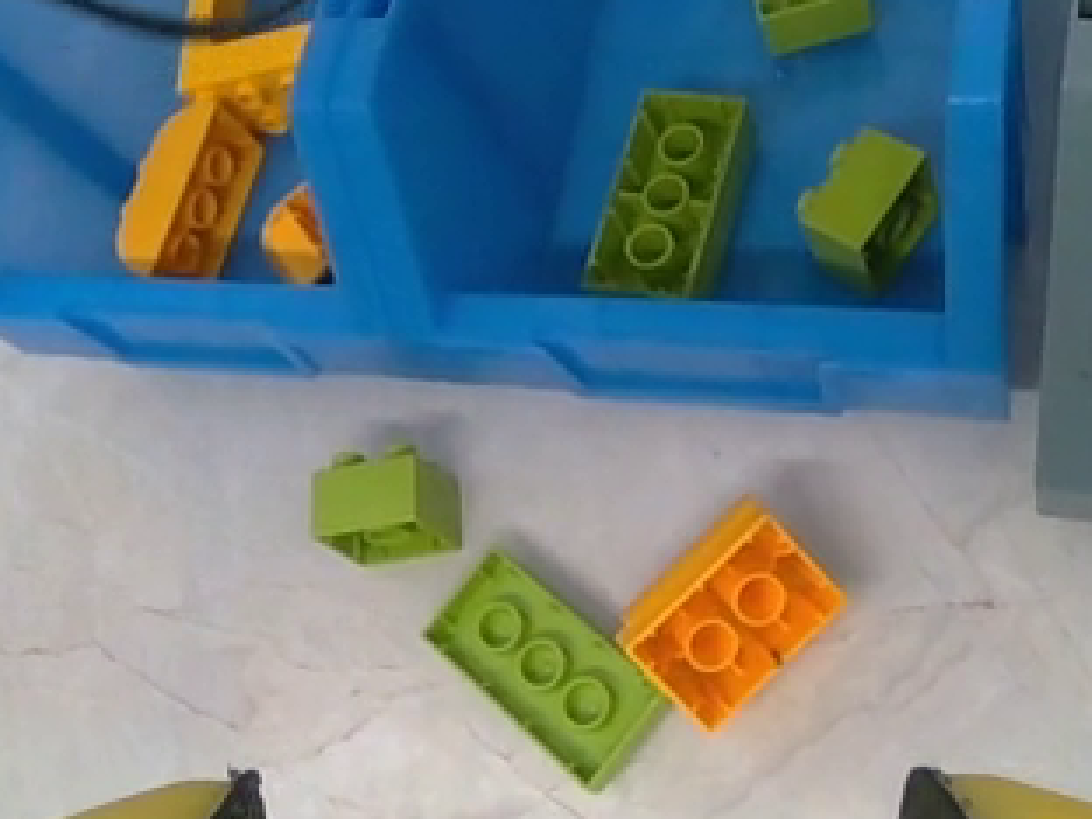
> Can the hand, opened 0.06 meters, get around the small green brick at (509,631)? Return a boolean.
True
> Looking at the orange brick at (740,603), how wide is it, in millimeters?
47 millimeters.
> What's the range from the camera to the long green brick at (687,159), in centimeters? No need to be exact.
38 centimeters.
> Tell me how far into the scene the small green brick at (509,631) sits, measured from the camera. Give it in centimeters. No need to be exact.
37 centimeters.
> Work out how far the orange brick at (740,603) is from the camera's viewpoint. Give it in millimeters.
337 millimeters.
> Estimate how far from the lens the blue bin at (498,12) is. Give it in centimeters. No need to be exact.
38 centimeters.
